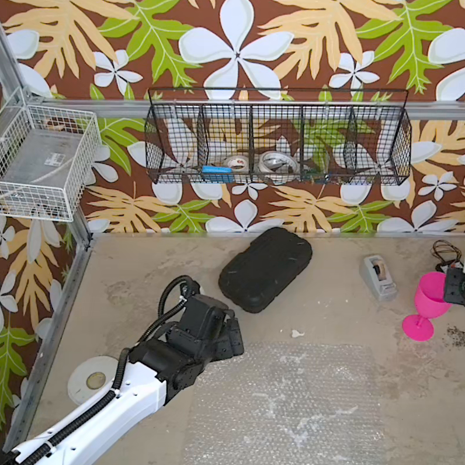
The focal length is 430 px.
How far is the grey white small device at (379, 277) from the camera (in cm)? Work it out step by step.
Edge pixels: (367, 255), (391, 299)
True size: about 12.8 cm
Apparent size = sqrt((391 - 367)^2 + (299 - 255)^2) = 50 px
Depth = focal length * true size / apparent size = 430 * 12.8 / 50 = 110.1 cm
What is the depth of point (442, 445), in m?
0.867
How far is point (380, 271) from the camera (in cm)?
108.5
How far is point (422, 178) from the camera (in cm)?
113.1
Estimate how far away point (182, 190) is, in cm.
115.9
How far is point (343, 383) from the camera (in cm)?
94.6
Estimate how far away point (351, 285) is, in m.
1.128
